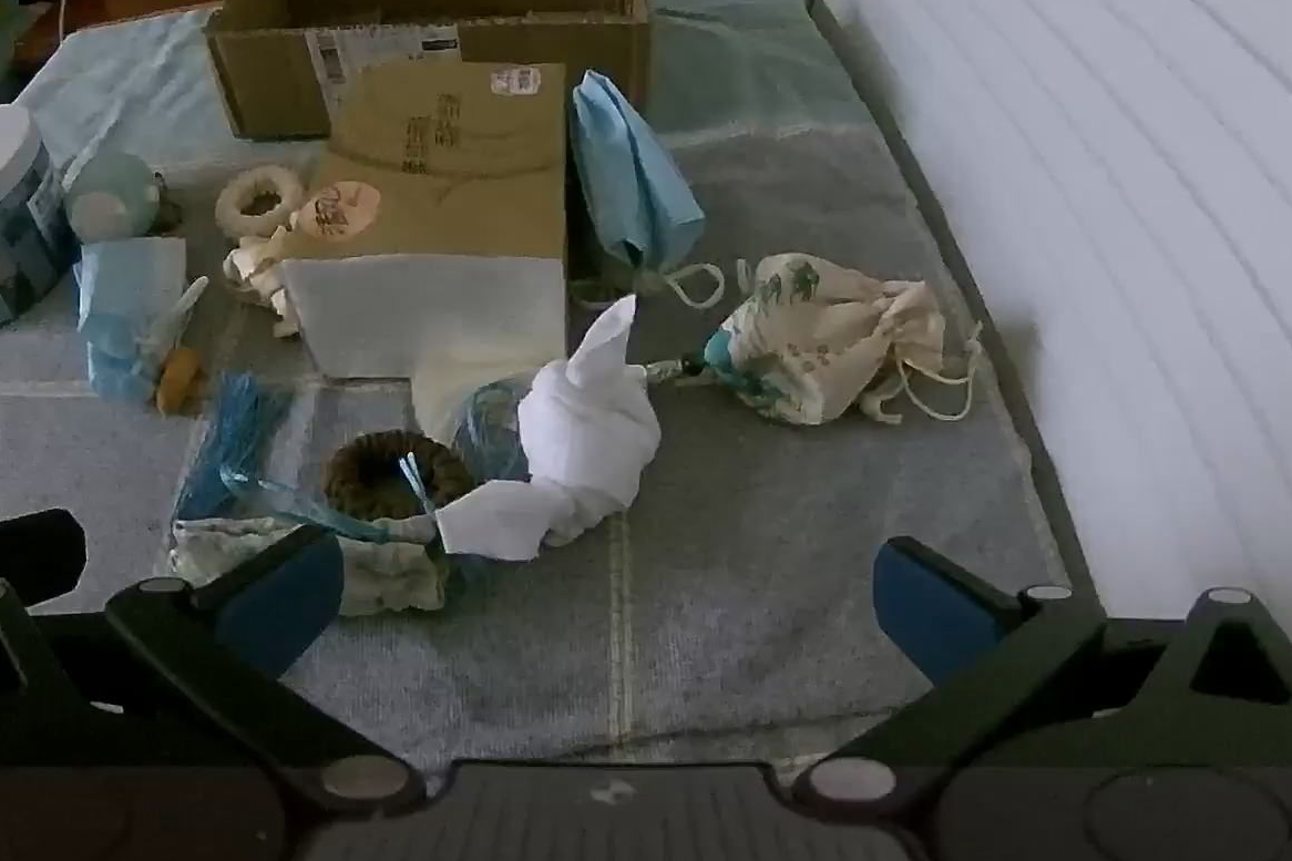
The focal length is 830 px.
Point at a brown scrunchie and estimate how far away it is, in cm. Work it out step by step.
Position in the image: (365, 485)
Endpoints: (324, 491), (459, 458)
Span in pixels = √((459 - 324)² + (491 - 458)²) = 139 px
Physical span ≈ 4.5 cm
Distance = focal length × physical span / span in pixels = 830 × 4.5 / 139 = 26.9 cm
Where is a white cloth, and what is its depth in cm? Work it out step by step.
Position in the image: (586, 420)
Endpoints: (518, 408), (636, 493)
Span in pixels = √((636 - 518)² + (493 - 408)²) = 145 px
Physical span ≈ 4.5 cm
Distance = focal length × physical span / span in pixels = 830 × 4.5 / 145 = 25.8 cm
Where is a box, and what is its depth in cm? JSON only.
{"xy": [427, 245], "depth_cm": 26.4}
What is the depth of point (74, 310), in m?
0.327
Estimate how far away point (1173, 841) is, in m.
0.041
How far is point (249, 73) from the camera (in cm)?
37.5
